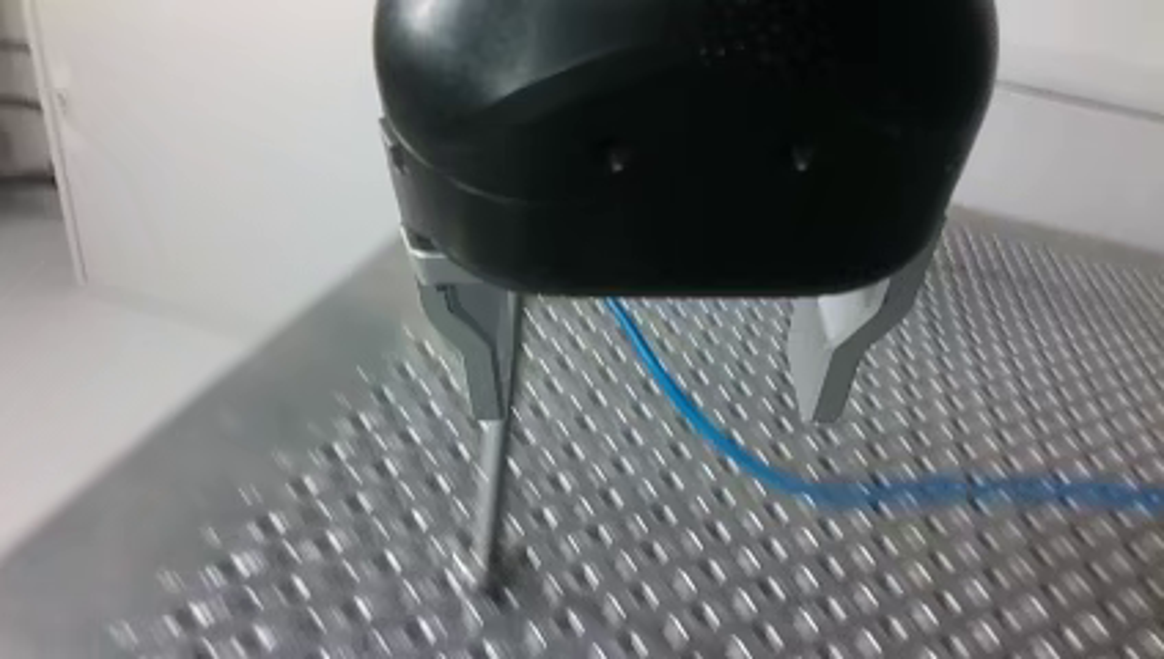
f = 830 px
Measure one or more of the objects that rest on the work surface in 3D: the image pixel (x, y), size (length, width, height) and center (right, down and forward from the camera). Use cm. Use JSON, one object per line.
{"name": "thin metal rod", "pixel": [490, 520], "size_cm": [0.9, 0.6, 5.9], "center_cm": [-2.8, 5.4, 25.0]}

